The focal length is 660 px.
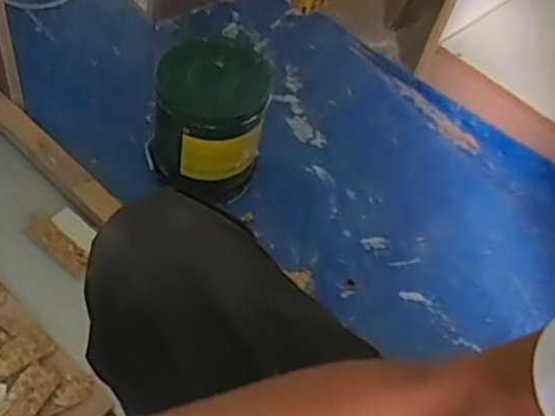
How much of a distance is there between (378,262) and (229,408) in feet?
2.62

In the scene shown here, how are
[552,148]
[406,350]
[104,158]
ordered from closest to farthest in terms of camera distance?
1. [406,350]
2. [104,158]
3. [552,148]

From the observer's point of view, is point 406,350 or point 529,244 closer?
point 406,350

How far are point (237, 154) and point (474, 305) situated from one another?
0.45 metres

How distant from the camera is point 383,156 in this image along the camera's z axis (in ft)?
4.34

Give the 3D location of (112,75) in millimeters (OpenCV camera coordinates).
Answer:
(-329, -266, 1286)

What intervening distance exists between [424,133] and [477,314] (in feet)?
1.48

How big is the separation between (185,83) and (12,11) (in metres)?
0.61

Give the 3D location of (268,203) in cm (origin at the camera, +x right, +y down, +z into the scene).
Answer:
(-1.6, -0.7, 114.5)

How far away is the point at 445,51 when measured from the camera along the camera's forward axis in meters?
1.44

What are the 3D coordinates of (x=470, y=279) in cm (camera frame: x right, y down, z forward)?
(31.8, 11.9, 115.0)

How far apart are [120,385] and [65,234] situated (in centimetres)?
50.8

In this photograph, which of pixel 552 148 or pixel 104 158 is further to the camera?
pixel 552 148

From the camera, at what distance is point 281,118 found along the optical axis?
132.6cm

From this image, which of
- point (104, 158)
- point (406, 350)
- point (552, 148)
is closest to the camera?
point (406, 350)

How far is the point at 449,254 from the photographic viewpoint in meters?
1.16

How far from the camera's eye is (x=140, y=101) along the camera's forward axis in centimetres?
126.0

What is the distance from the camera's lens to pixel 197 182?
107.3 centimetres

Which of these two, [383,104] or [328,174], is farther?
[383,104]

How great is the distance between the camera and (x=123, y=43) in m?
1.34

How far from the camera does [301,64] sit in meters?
1.47

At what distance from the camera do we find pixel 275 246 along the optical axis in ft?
3.58

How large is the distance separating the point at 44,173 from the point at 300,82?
623mm
